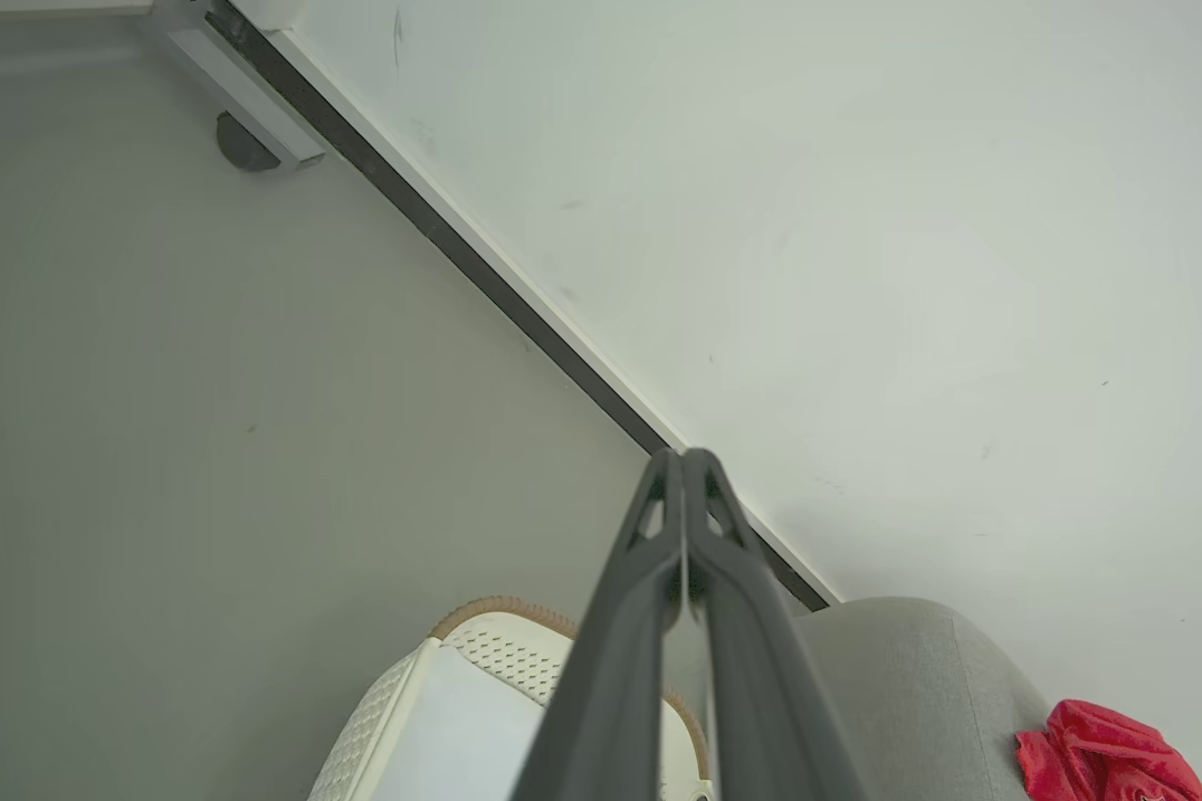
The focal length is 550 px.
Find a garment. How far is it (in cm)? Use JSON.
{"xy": [1097, 757], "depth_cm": 52.5}
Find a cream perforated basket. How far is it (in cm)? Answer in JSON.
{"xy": [502, 631], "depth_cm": 44.0}
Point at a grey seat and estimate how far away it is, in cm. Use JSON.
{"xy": [928, 690], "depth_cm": 58.2}
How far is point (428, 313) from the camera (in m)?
0.685
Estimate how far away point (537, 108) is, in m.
0.630
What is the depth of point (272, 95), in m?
0.636
